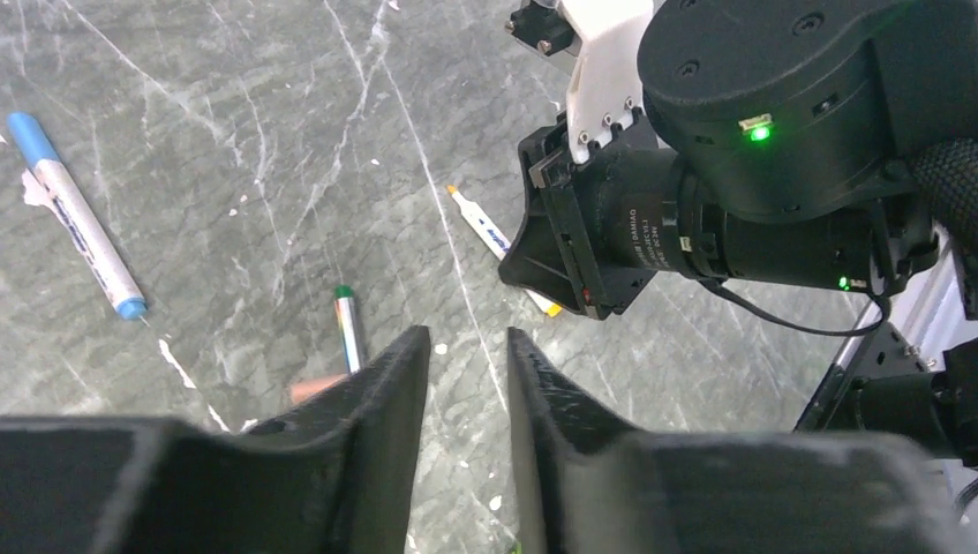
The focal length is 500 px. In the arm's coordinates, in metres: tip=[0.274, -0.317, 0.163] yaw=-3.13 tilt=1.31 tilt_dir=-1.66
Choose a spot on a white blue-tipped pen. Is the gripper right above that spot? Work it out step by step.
White blue-tipped pen: pixel (73, 210)
Spot straight below the gripper: (382, 408)
Gap right in the image ≈ -0.168 m
Gap up in the image ≈ 0.085 m
Image right, in the arm's axes = (cos(yaw), sin(yaw)) = (cos(-3.13), sin(-3.13)) = (-1.000, -0.012)
Image up, in the arm's axes = (-sin(yaw), cos(yaw)) = (0.012, -1.000)
Move = gap right × image right + gap up × image up = -0.168 × (-1.000, -0.012) + 0.085 × (0.012, -1.000) = (0.169, -0.083) m
Goal = tip + move = (0.274, -0.317) + (0.169, -0.083) = (0.443, -0.400) m
Length of the move = √(0.169² + (-0.083)²) = 0.188 m
Lined up (within 0.02 m)? 0.188 ≥ 0.02, so no
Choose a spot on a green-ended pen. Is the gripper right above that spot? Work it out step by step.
Green-ended pen: pixel (347, 317)
Spot straight below the gripper: (382, 408)
Gap right in the image ≈ -0.025 m
Gap up in the image ≈ 0.046 m
Image right, in the arm's axes = (cos(yaw), sin(yaw)) = (cos(-3.13), sin(-3.13)) = (-1.000, -0.012)
Image up, in the arm's axes = (-sin(yaw), cos(yaw)) = (0.012, -1.000)
Move = gap right × image right + gap up × image up = -0.025 × (-1.000, -0.012) + 0.046 × (0.012, -1.000) = (0.026, -0.046) m
Goal = tip + move = (0.274, -0.317) + (0.026, -0.046) = (0.300, -0.363) m
Length of the move = √(0.026² + (-0.046)²) = 0.053 m
Lined up (within 0.02 m)? 0.053 ≥ 0.02, so no
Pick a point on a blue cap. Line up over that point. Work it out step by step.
Blue cap: pixel (130, 308)
Spot straight below the gripper: (382, 408)
Gap right in the image ≈ -0.131 m
Gap up in the image ≈ 0.038 m
Image right, in the arm's axes = (cos(yaw), sin(yaw)) = (cos(-3.13), sin(-3.13)) = (-1.000, -0.012)
Image up, in the arm's axes = (-sin(yaw), cos(yaw)) = (0.012, -1.000)
Move = gap right × image right + gap up × image up = -0.131 × (-1.000, -0.012) + 0.038 × (0.012, -1.000) = (0.131, -0.036) m
Goal = tip + move = (0.274, -0.317) + (0.131, -0.036) = (0.405, -0.353) m
Length of the move = √(0.131² + (-0.036)²) = 0.136 m
Lined up already (within 0.02 m)? 0.136 ≥ 0.02, so no
